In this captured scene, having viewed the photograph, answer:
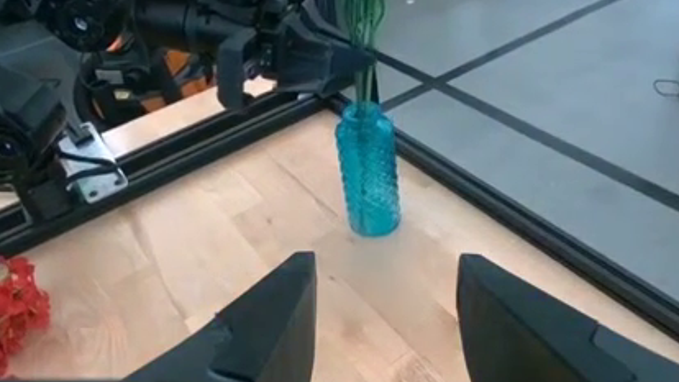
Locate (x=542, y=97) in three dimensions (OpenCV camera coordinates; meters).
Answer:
(0.859, -0.398, 2.240)

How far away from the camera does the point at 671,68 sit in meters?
2.29

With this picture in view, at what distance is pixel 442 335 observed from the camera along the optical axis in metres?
0.44

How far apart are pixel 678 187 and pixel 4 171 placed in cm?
187.6

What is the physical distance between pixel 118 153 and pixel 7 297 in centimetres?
26.7

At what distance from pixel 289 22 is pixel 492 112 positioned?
75.36 inches

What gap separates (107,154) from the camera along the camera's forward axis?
26.30 inches

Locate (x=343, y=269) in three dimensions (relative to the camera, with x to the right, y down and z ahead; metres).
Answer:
(0.004, 0.075, 0.512)

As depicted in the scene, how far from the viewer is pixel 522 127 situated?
209.6cm

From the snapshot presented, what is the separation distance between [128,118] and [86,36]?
1.49 meters

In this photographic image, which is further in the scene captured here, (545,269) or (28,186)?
(28,186)

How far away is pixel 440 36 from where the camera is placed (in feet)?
9.22

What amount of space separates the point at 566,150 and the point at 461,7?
1.46 metres

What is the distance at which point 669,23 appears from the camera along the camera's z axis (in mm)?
2597

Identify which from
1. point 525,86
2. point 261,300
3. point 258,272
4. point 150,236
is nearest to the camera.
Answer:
point 261,300

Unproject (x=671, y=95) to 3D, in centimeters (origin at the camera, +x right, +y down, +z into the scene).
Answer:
(134.6, -38.6, 212.6)

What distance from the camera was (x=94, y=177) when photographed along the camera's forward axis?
0.63 meters

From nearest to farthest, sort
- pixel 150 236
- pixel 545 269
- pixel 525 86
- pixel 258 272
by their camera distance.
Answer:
pixel 545 269 < pixel 258 272 < pixel 150 236 < pixel 525 86

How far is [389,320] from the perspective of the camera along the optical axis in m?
0.46

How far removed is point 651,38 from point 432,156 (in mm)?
2453

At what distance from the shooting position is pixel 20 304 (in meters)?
0.48

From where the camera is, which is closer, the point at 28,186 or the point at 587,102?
the point at 28,186

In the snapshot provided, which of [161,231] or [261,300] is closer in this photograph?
[261,300]
